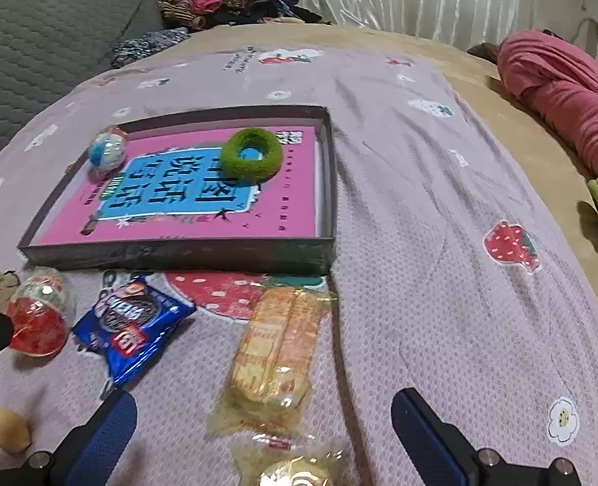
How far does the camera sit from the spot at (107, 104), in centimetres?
48.7 cm.
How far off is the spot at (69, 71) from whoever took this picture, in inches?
26.7 in.
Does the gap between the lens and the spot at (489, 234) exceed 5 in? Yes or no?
Yes.
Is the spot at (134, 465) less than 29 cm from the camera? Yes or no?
Yes.
